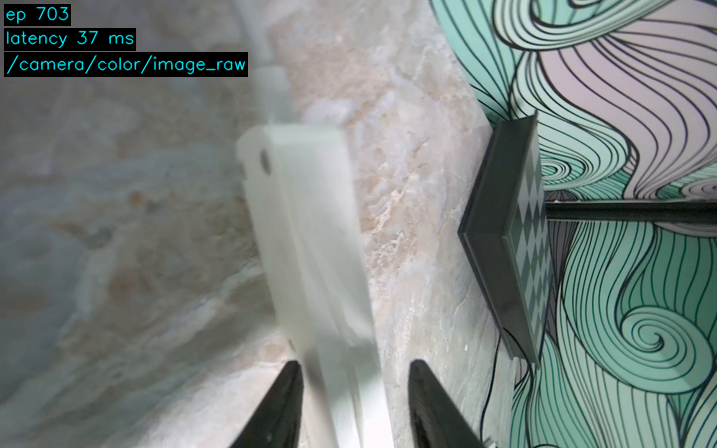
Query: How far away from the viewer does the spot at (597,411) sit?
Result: 46.9 cm
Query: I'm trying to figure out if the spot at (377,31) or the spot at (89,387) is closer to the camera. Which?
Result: the spot at (89,387)
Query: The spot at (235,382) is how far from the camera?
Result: 10.2 cm
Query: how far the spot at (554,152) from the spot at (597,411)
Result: 46.0 cm
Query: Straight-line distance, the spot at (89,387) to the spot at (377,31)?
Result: 19.7 cm
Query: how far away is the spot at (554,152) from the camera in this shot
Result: 40.5 cm
